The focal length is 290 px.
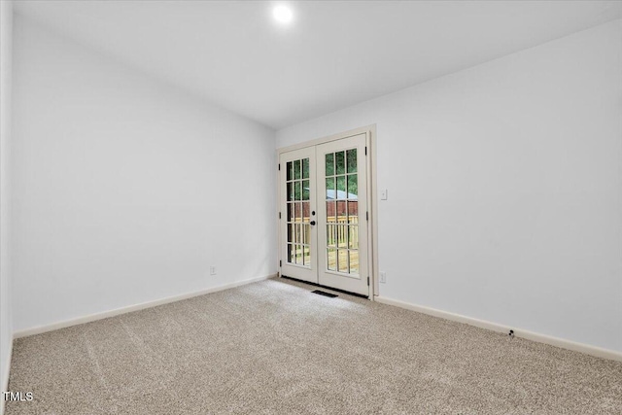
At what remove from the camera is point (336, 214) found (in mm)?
3738

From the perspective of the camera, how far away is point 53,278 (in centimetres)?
262

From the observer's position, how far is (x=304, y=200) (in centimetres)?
418

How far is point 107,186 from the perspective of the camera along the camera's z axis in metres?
2.94

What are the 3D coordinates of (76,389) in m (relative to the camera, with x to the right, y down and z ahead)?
(-1.38, 1.07, 1.71)

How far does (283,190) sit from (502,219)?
9.53ft

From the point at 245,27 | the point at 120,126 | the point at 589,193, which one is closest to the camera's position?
the point at 589,193

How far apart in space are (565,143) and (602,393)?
1.63 meters

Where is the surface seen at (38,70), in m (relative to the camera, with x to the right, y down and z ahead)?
(-2.43, -1.22, 2.58)

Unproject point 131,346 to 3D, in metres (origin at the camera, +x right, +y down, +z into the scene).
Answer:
(-1.39, 1.08, 2.26)

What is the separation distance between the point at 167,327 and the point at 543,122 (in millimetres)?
3588

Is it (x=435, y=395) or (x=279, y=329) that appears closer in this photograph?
(x=435, y=395)

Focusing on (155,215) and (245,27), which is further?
(155,215)

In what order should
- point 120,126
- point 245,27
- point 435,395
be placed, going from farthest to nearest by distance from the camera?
1. point 120,126
2. point 245,27
3. point 435,395

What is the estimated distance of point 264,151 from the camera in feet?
14.6

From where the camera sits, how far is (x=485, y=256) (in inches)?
100

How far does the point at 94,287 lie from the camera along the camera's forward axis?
9.33 feet

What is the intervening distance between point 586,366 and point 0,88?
3.89 metres

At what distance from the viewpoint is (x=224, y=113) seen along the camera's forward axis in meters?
3.96

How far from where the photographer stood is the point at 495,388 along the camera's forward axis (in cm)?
168

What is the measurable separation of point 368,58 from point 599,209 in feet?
6.94

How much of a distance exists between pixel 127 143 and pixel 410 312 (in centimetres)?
344
